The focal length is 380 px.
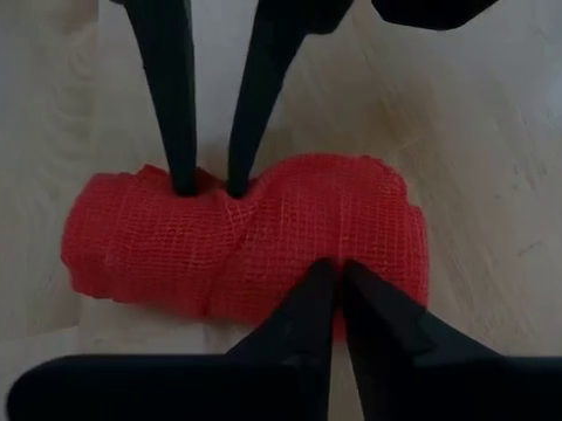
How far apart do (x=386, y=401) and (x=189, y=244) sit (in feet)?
0.219

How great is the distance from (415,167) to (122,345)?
125 millimetres

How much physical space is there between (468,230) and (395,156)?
0.040m

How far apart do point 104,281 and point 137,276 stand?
1.1cm

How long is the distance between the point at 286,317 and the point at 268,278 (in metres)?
0.038

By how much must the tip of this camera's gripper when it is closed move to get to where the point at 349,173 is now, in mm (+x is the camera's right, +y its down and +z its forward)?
(6, -31, 12)

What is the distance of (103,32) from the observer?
0.199 meters

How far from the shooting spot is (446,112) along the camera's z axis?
0.158 metres

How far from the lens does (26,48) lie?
0.198 m

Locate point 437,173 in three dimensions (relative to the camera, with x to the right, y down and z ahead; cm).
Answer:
(6.1, -1.4, 14.6)

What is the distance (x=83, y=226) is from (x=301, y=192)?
0.213 ft

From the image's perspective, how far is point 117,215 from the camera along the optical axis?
4.48 inches

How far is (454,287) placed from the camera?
0.127 metres

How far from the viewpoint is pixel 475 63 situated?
0.551 ft

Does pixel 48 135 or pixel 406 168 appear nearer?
pixel 406 168

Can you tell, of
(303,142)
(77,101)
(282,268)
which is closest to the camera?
(282,268)

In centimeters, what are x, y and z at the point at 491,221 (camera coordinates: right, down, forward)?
(7.7, 0.4, 13.6)

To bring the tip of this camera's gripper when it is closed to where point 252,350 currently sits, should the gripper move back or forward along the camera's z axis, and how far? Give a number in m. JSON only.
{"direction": "back", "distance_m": 0.050}

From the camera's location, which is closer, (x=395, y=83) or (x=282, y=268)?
(x=282, y=268)

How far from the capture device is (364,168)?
4.78 inches

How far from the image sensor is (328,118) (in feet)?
0.533

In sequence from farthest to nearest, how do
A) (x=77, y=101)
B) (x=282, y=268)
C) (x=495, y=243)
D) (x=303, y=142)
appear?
(x=77, y=101)
(x=303, y=142)
(x=495, y=243)
(x=282, y=268)

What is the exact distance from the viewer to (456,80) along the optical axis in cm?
16.5

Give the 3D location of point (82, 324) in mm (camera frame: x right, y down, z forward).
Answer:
(-68, 40, 134)

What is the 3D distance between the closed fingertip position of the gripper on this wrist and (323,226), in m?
0.015

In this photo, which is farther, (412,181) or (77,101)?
(77,101)

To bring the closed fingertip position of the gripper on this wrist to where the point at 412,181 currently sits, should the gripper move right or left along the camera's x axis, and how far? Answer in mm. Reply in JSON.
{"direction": "right", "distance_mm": 35}
